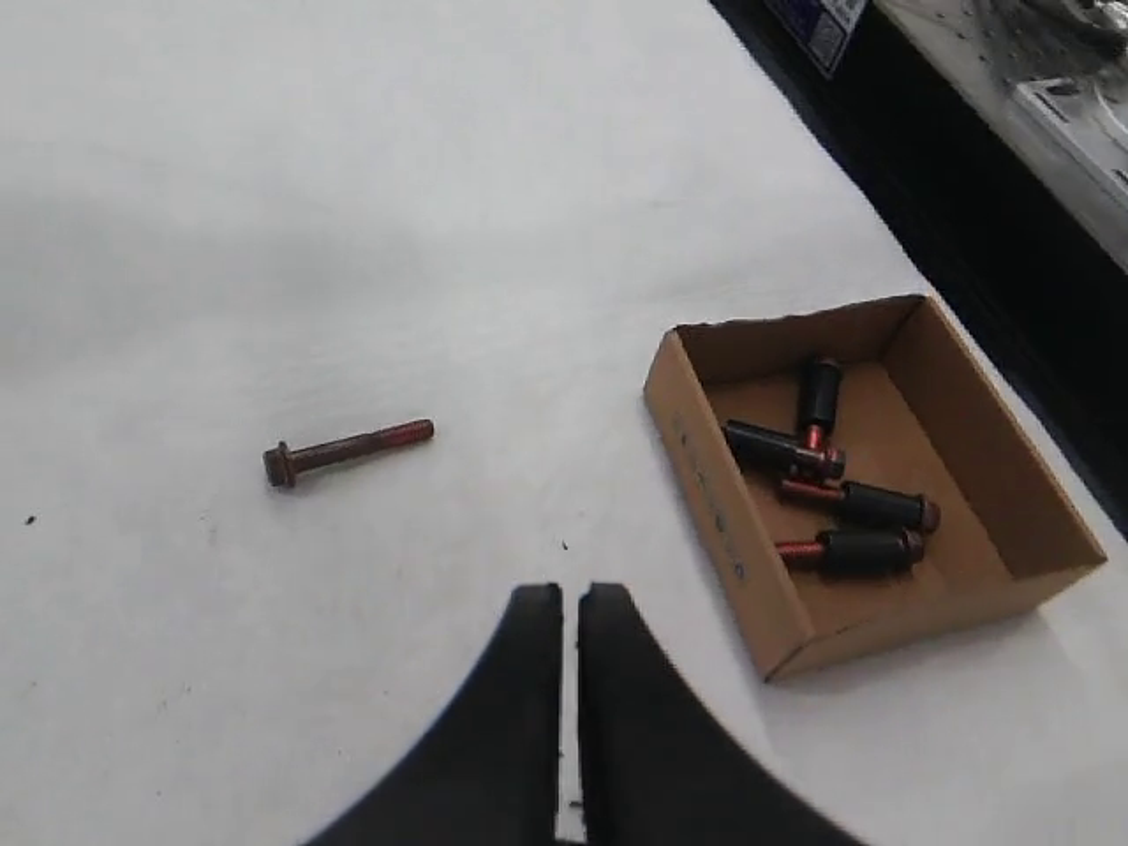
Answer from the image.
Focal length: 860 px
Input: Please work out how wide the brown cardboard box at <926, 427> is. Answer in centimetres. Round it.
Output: 16 centimetres
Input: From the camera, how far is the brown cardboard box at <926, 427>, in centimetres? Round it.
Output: 45 centimetres
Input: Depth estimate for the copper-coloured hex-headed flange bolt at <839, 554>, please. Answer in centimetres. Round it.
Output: 38 centimetres
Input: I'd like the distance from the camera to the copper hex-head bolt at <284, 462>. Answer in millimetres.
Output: 365 millimetres
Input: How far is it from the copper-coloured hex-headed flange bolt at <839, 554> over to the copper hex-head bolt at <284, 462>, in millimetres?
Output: 245 millimetres
